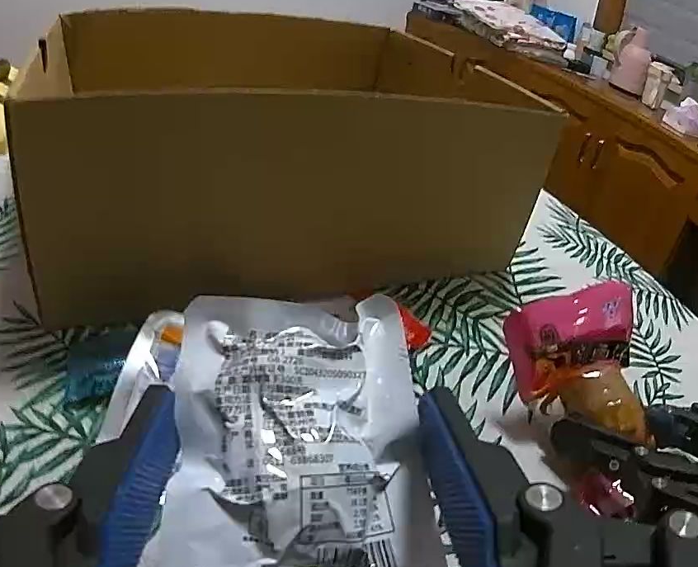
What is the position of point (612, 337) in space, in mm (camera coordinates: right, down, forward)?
(135, 28, 233)

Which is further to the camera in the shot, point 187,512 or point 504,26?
point 504,26

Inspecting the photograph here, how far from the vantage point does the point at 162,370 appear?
7.88 inches

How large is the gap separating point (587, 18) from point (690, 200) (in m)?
1.025

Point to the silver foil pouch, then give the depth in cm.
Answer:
[299,461], 10.5 cm

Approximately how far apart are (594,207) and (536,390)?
144.1 cm

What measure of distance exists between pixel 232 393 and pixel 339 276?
0.594 feet

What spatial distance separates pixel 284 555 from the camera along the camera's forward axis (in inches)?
3.85

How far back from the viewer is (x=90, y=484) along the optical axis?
78 mm

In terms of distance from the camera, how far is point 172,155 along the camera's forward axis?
19.6cm

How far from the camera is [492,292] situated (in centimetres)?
33.7

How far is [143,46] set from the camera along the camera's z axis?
357mm

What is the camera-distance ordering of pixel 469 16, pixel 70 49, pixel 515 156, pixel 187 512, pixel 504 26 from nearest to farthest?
pixel 187 512, pixel 515 156, pixel 70 49, pixel 504 26, pixel 469 16

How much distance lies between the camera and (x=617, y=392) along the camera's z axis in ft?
0.714

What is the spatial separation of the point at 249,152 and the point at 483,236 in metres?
0.174

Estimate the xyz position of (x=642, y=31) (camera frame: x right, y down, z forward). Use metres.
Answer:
(1.040, -0.851, 1.387)

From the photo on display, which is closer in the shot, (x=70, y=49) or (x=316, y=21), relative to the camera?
(x=70, y=49)

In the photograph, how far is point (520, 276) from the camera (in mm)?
360
